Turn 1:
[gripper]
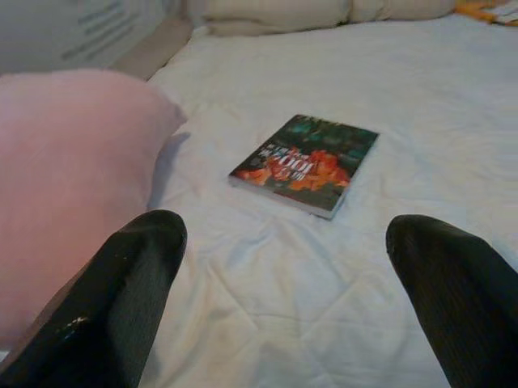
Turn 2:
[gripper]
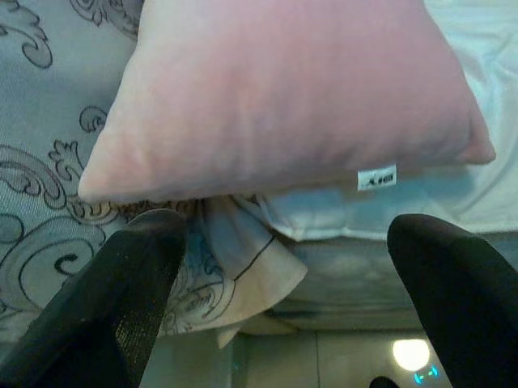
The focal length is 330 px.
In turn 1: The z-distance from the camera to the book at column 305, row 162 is 458 mm.
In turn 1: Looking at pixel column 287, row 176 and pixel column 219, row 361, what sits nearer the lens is pixel column 219, row 361.
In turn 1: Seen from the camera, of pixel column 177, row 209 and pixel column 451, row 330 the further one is pixel column 177, row 209.
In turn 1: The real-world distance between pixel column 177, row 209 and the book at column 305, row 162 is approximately 182 mm.
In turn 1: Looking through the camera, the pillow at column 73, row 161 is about 290 mm away.
